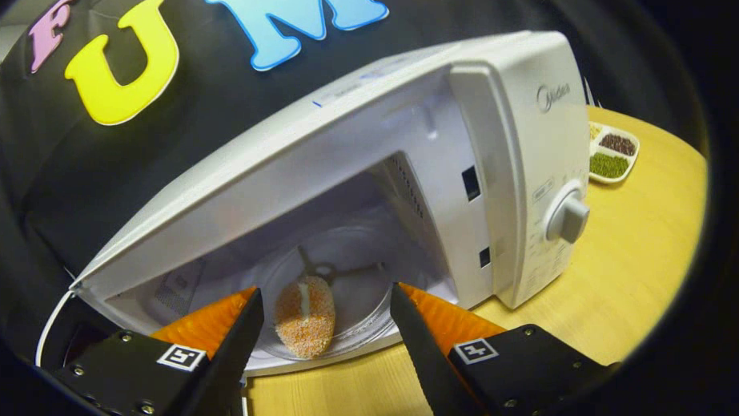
Comparing the spot at (294, 10) and the spot at (491, 205), the smaller distance from the camera belongs to the spot at (491, 205).
In this image, the depth of the spot at (434, 298) is roughly 132 mm.
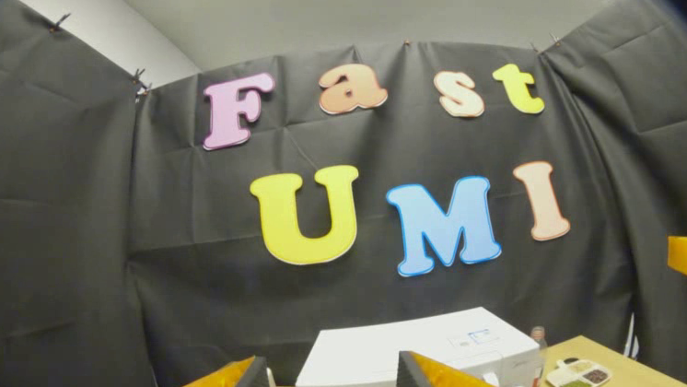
Comparing the spot at (419, 158) and the spot at (406, 22), the smaller distance from the camera belongs to the spot at (419, 158).
In this image, the depth of the spot at (247, 46) is roughly 2246 mm.
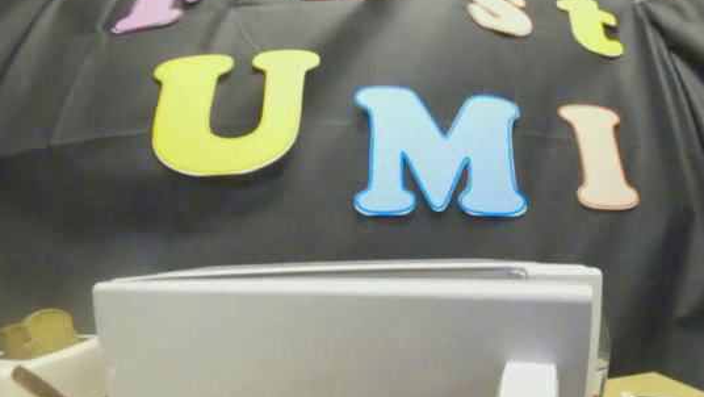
In this image, the depth of the spot at (297, 80) is roughly 886 mm.
